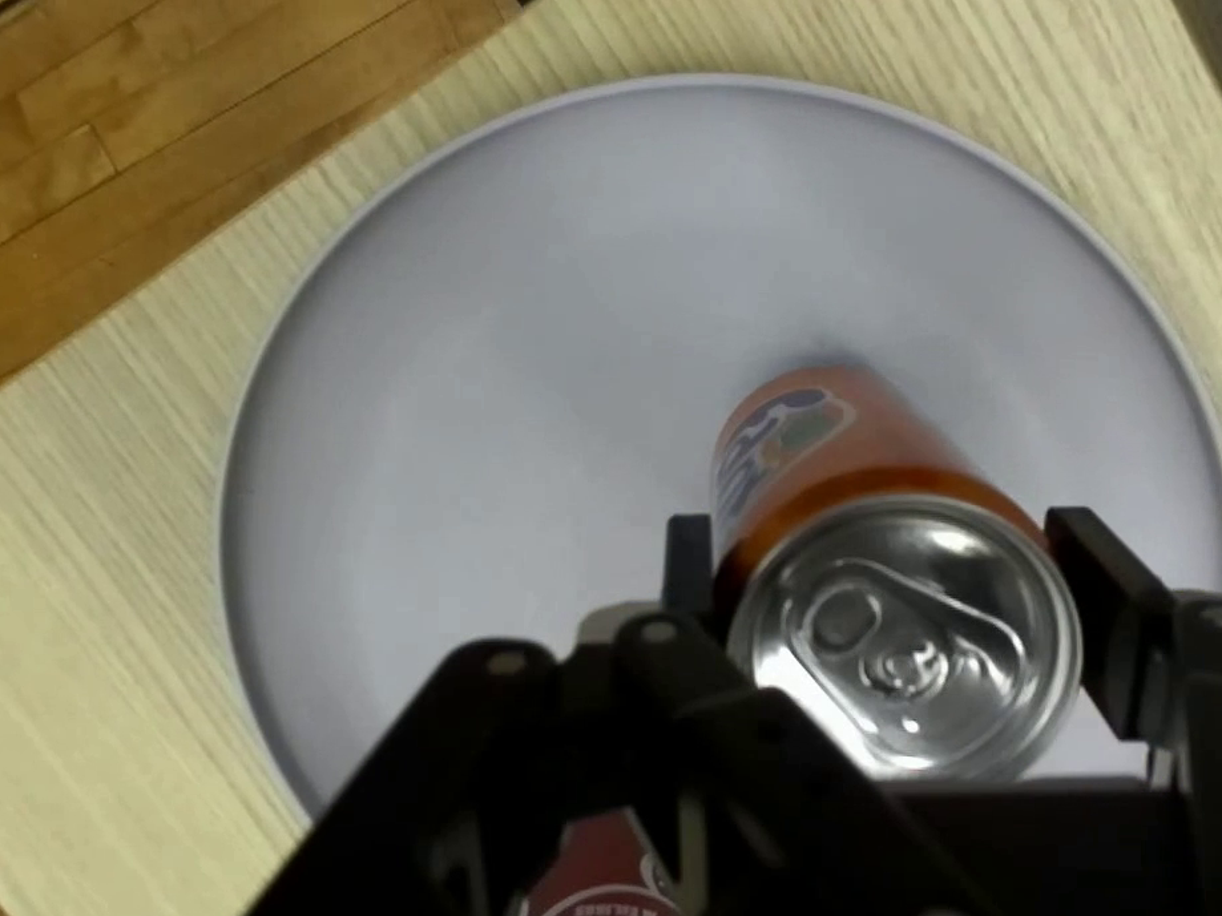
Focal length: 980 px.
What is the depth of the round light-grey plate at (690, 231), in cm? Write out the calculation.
Actual span ≈ 24.3 cm
Edge pixels: (222, 505), (1137, 284)
Apparent span = √((1137 - 222)² + (505 - 284)²) = 941 px
Distance from the camera = focal length · actual span / apparent span = 980 · 24.3 / 941 = 25.3 cm
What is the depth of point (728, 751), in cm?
9.4
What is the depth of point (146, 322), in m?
0.27
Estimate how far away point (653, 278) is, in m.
0.25
